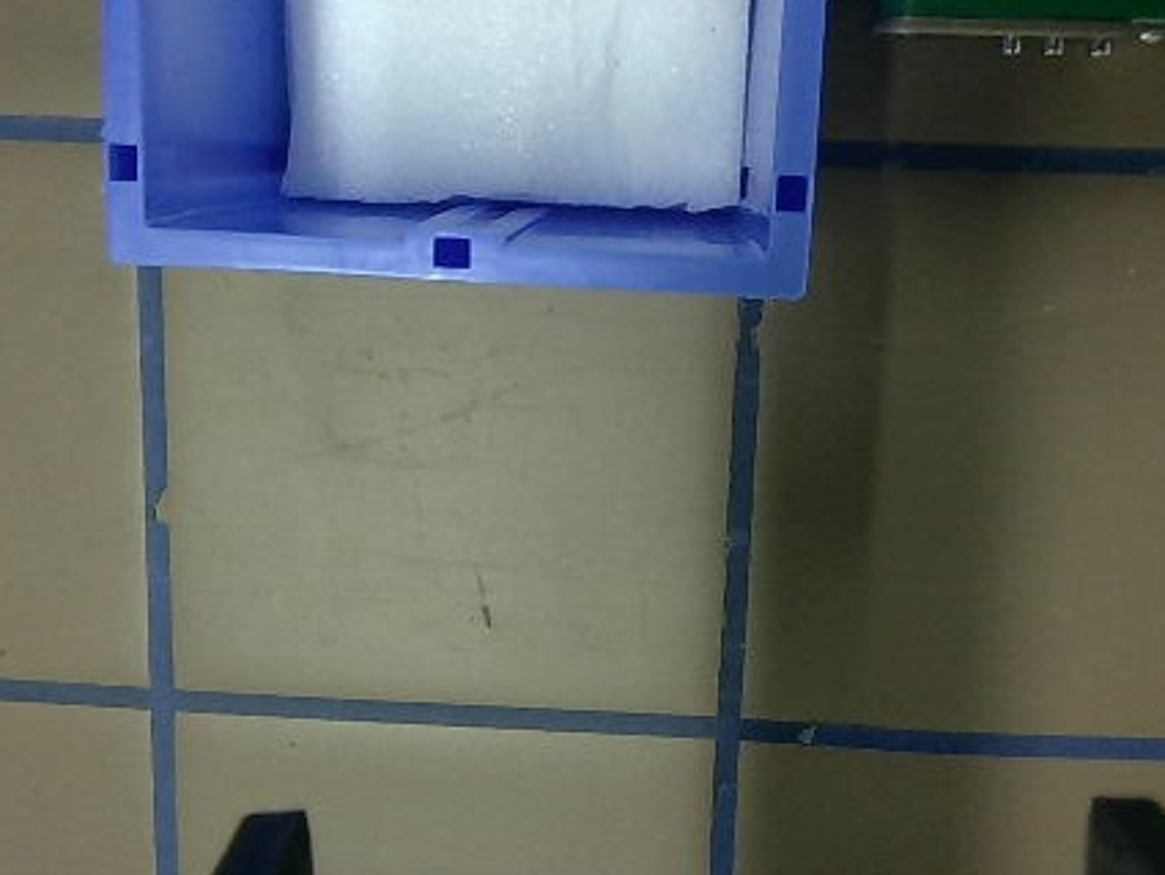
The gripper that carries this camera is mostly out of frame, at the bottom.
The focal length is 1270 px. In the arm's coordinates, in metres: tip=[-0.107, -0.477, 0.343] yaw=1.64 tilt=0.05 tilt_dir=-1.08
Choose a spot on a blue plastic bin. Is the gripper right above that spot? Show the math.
Blue plastic bin: at (195, 124)
Going straight down, the gripper lands at: (669, 410)
Error right in the picture ≈ -0.147 m
Error up in the picture ≈ 0.107 m
Picture right, in the arm's axes = (cos(yaw), sin(yaw)) = (cos(1.64), sin(1.64)) = (-0.069, 0.998)
Picture up, in the arm's axes = (-sin(yaw), cos(yaw)) = (-0.998, -0.069)
Move = error right * picture right + error up * picture up = -0.147 * (-0.069, 0.998) + 0.107 * (-0.998, -0.069) = (-0.097, -0.154) m
New position = tip + move = (-0.107, -0.477) + (-0.097, -0.154) = (-0.204, -0.631) m
Length of the move = sqrt((-0.097)^2 + (-0.154)^2) = 0.182 m
Lined up (within 0.02 m)? 0.182 >= 0.02, so no
